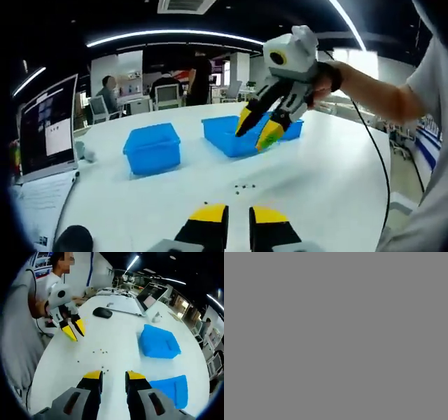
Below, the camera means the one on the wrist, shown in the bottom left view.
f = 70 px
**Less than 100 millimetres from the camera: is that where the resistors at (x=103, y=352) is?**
No.

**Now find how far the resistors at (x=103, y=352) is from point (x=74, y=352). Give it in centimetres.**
The actual distance between point (x=74, y=352) and the resistors at (x=103, y=352) is close to 9.2 centimetres.

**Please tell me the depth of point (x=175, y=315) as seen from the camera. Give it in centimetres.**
Along the camera's viewing axis, point (x=175, y=315) is 74.8 centimetres out.

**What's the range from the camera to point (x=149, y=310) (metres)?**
From the lens, point (x=149, y=310) is about 0.562 metres away.

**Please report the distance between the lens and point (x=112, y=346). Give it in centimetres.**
The depth of point (x=112, y=346) is 24.1 centimetres.

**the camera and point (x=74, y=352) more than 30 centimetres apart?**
No.

